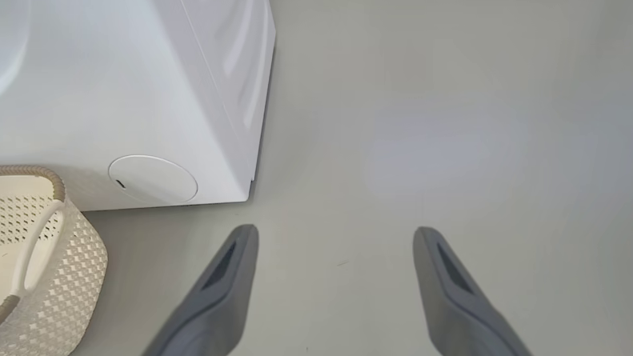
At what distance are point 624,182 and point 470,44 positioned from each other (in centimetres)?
34.5

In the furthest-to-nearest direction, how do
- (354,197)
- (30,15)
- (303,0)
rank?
(303,0) → (354,197) → (30,15)

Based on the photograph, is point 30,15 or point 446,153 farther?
point 446,153

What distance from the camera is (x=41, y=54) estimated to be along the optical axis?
341 millimetres

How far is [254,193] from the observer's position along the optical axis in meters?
0.551

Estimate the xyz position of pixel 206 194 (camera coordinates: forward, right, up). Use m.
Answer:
(0.513, -0.143, -0.022)

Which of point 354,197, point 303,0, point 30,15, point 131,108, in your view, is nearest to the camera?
point 30,15

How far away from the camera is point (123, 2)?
300mm

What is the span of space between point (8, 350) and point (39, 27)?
296 mm

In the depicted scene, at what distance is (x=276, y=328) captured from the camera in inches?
16.84

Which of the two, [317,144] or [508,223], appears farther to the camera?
[317,144]

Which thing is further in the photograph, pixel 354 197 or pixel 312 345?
pixel 354 197

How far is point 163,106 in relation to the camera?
1.272 ft

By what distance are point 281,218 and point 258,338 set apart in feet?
0.504

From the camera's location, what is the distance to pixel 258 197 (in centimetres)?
54.4

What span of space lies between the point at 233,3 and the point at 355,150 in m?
0.258

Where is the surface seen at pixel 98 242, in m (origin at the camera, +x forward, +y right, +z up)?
(0.485, -0.270, -0.080)

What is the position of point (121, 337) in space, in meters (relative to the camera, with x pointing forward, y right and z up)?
(0.449, -0.223, -0.182)

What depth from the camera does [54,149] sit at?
0.443 m

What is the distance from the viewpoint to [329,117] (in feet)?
2.055

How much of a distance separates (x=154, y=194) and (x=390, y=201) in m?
0.307

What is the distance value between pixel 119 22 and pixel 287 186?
297 millimetres

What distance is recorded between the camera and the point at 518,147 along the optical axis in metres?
0.533
